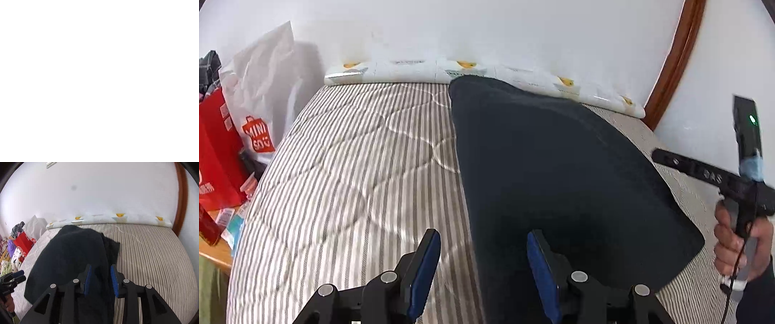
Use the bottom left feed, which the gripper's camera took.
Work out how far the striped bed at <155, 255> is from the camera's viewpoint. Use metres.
Roughly 0.221 metres.
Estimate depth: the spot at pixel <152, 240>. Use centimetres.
That's 27.3 centimetres.
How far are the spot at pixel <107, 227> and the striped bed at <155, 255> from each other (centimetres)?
My estimate is 25.0 centimetres.
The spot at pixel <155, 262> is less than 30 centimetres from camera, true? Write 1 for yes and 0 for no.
1
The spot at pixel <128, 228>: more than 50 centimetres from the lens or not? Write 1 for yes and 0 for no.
0
